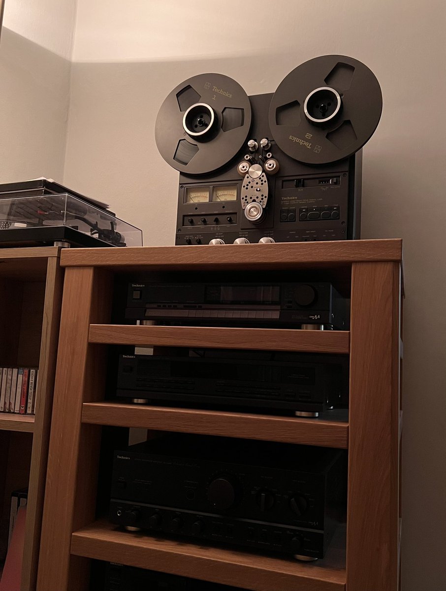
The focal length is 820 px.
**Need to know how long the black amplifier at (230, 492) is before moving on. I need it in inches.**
About 17.7 inches

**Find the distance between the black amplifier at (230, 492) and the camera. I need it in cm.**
About 156.7 centimeters

